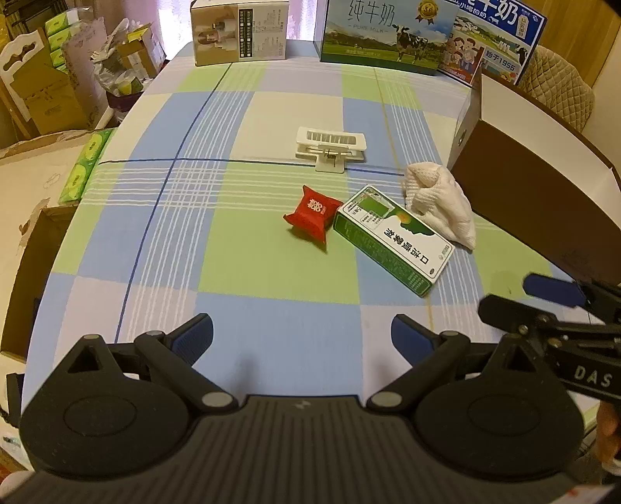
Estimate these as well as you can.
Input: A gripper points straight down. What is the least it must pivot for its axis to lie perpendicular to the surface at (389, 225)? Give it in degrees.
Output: ~2 deg.
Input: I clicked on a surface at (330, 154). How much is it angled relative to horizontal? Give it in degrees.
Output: ~74 deg.
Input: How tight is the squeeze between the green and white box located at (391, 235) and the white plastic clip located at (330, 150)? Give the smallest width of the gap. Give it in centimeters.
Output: ~5.7 cm.
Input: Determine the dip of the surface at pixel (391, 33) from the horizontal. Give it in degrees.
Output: ~89 deg.
